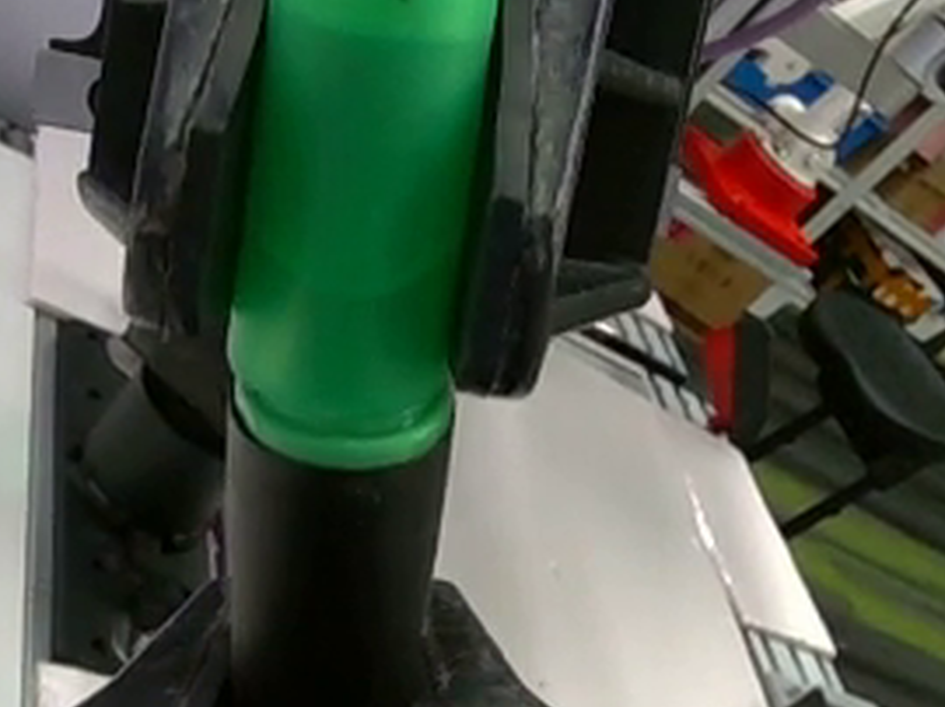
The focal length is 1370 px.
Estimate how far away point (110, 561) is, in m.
0.549
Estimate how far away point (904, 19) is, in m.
0.871
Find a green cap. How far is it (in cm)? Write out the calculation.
Pixel: (383, 8)
Opposite edges: (250, 183), (469, 208)
Size in the image = √((469 - 250)² + (208 - 183)²) = 220 px
Actual size ≈ 1.5 cm
Depth = focal length · actual size / size in the image = 1370 · 1.5 / 220 = 9.3 cm
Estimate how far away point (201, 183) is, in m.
0.089
